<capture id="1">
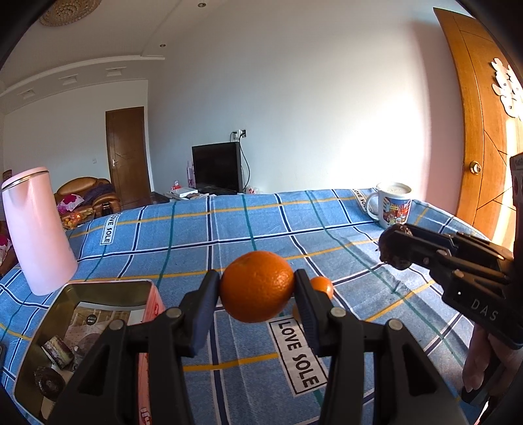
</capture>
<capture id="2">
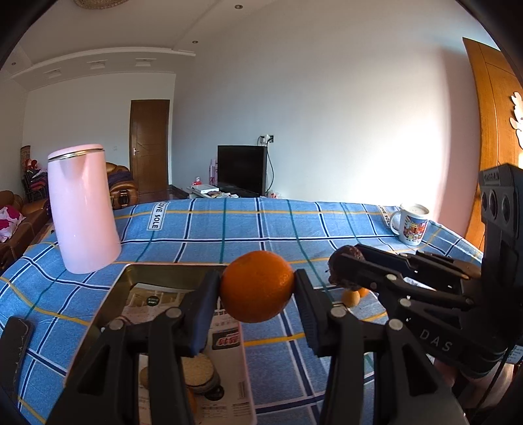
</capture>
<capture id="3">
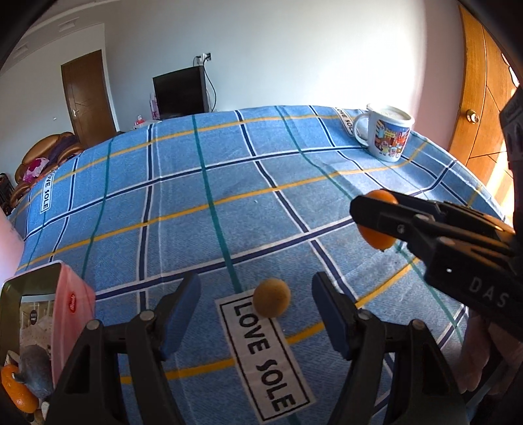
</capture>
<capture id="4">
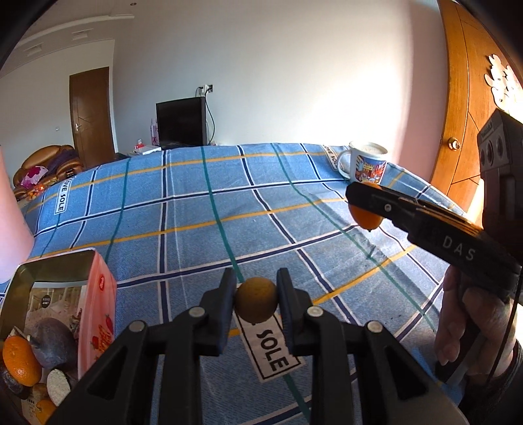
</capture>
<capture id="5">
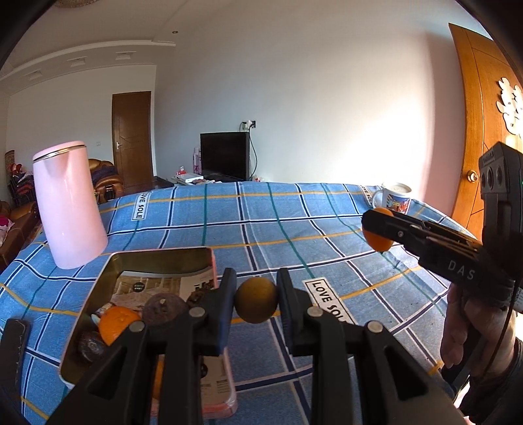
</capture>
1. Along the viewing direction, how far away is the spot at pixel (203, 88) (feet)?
6.7
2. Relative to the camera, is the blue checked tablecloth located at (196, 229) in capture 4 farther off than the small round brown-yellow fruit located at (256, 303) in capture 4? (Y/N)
Y.
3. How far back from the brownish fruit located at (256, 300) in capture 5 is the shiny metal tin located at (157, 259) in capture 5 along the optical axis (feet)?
0.5
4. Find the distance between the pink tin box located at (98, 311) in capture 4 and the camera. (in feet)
0.4
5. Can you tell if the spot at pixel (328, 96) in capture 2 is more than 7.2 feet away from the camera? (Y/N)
N.
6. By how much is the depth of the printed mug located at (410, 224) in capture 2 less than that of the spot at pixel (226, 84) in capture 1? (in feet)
4.0
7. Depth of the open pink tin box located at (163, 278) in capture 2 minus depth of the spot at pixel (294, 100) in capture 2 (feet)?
-3.9
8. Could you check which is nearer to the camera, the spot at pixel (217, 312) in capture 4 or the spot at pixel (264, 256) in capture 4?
spot at pixel (217, 312) in capture 4
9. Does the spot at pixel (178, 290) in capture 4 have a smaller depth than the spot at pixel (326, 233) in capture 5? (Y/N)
Y.
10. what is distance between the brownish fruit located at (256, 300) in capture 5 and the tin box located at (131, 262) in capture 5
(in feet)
0.7
